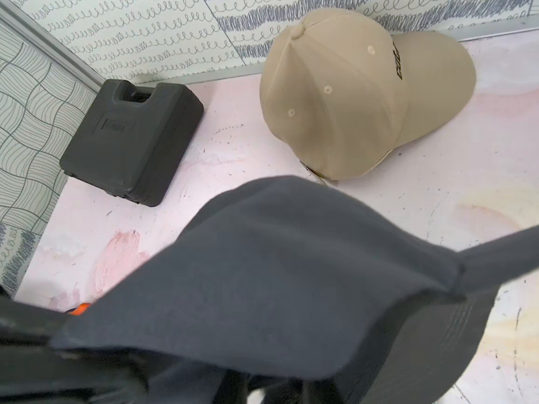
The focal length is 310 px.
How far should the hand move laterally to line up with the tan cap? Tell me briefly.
Just about 3.3 inches to the right.
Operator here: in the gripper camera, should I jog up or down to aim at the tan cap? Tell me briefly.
Needs to go up.
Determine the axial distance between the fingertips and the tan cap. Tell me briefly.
Around 10.3 inches to go.
